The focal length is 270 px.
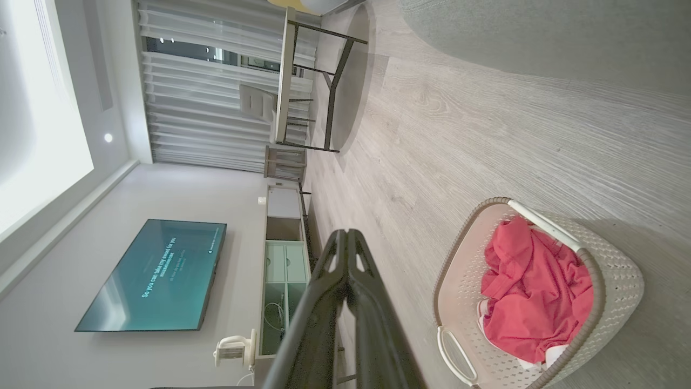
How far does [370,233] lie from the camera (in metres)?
1.30

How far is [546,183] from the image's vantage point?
0.49 metres

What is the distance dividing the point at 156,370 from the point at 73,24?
3571 mm

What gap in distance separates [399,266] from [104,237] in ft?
10.17

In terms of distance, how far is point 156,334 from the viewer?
1944 millimetres

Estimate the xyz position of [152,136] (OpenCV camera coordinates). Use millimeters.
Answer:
(-2853, -847, 3927)

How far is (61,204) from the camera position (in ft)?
9.05

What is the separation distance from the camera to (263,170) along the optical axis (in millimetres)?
4363

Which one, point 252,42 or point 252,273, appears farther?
point 252,42

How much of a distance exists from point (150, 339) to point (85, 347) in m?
0.41

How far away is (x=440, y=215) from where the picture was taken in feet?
2.57

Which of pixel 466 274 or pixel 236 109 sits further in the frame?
pixel 236 109

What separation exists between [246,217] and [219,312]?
1.34 meters

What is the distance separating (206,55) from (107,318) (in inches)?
129.10

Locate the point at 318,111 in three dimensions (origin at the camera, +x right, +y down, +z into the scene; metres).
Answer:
(-0.306, -0.963, 3.099)

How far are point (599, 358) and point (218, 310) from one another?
2416mm

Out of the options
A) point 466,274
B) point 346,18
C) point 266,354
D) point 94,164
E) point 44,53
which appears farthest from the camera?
point 94,164

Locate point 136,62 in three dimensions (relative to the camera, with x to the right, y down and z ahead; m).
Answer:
(-2.690, -1.705, 3.387)

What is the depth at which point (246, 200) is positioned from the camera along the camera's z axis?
360.7 cm

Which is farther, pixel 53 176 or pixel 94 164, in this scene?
pixel 94 164

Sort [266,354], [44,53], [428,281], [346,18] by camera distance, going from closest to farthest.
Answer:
[428,281], [266,354], [346,18], [44,53]

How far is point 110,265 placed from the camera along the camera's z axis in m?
2.39

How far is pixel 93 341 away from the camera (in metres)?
1.82
